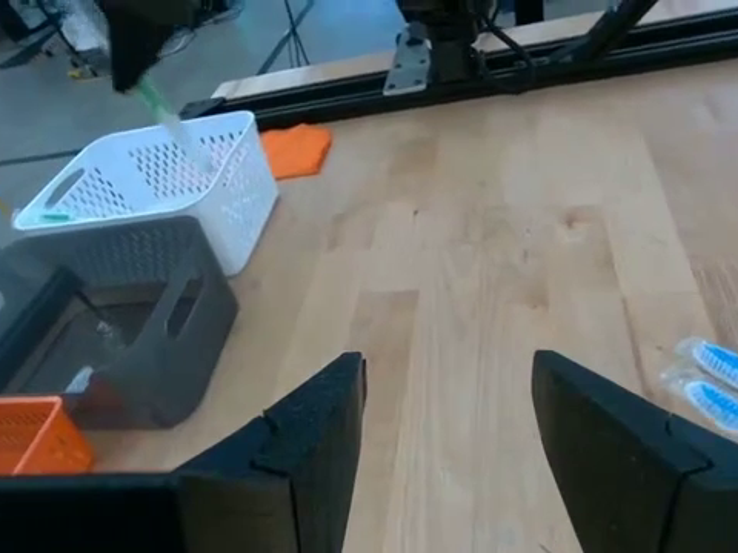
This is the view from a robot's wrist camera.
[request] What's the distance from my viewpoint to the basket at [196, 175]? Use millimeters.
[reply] approximately 538 millimeters
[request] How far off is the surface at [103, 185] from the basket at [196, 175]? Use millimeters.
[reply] approximately 93 millimeters
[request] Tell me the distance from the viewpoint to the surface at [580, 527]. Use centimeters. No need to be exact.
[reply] approximately 8 centimeters
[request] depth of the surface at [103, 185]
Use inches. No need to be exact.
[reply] approximately 21 inches
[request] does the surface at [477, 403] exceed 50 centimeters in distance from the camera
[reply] no
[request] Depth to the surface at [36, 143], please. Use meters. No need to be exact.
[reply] approximately 3.37 meters
